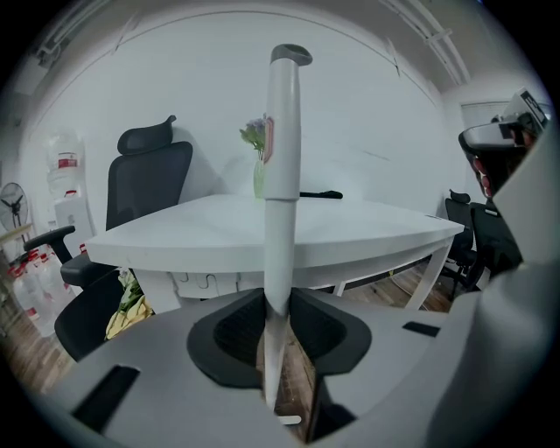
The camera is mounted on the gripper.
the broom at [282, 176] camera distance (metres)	0.085
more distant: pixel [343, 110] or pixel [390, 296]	pixel [390, 296]
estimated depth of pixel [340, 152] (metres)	0.673
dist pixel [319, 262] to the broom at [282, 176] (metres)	0.082
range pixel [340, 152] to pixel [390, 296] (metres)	1.265
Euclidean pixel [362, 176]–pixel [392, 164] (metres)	0.348
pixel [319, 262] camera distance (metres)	0.115
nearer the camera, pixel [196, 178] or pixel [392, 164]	pixel [196, 178]
